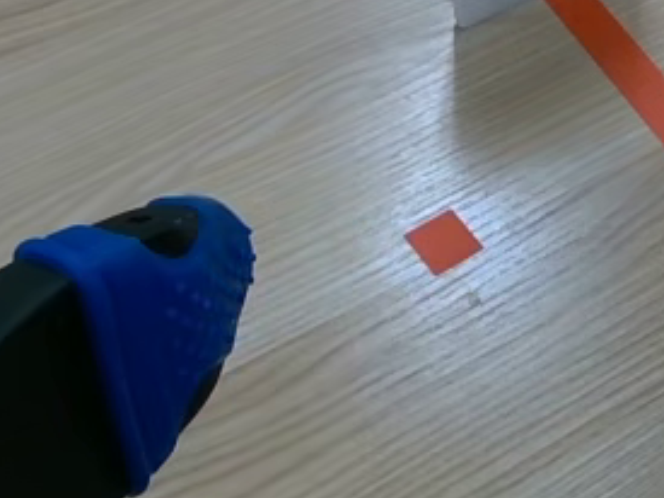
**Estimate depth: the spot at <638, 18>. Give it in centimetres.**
37 cm

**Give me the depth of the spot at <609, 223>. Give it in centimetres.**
33 cm

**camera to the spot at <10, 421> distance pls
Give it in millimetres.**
86 mm

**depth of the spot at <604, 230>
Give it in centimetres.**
33 cm

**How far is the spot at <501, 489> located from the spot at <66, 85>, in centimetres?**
22 cm

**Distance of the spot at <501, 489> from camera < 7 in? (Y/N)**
N

